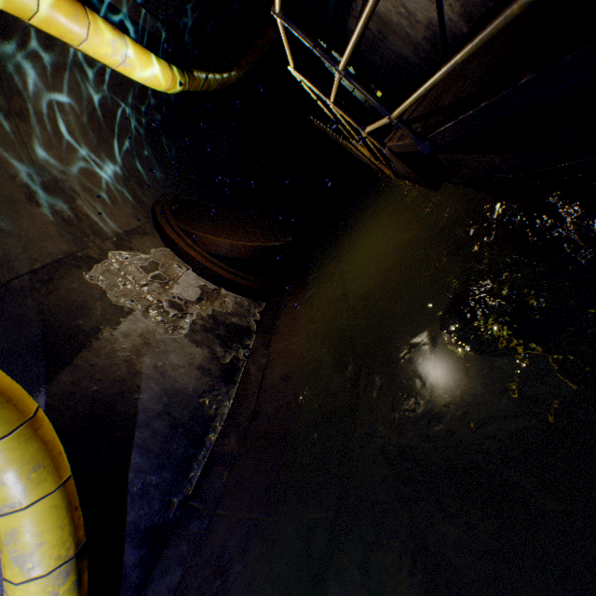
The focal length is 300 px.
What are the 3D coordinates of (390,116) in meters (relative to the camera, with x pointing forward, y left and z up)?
(2.03, -0.63, 1.23)

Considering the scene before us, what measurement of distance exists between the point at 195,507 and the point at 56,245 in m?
3.21

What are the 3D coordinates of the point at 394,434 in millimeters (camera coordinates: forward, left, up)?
(2100, -679, -961)

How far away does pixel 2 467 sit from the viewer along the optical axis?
5.77 feet

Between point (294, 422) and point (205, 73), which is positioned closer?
point (294, 422)

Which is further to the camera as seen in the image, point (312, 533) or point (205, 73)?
point (205, 73)

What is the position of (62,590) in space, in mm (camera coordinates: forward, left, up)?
(1918, 1513, -1885)

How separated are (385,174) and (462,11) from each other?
334cm

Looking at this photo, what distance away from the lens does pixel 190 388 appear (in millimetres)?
3350

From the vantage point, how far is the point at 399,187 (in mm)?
5402

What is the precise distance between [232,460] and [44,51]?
5.18 m

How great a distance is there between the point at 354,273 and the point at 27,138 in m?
4.51

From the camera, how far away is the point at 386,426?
87.0 inches

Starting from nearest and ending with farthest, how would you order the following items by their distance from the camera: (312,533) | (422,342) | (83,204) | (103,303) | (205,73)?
(312,533), (422,342), (103,303), (83,204), (205,73)

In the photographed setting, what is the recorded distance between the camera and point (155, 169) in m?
6.09

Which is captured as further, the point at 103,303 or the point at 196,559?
the point at 103,303

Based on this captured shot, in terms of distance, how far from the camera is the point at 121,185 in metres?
4.94

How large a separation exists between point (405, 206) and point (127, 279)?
412 cm

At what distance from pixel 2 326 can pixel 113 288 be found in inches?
44.5

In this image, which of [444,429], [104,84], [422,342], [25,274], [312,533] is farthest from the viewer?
[104,84]

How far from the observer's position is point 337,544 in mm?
1926

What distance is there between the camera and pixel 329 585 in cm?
182

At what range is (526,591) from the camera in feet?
3.64
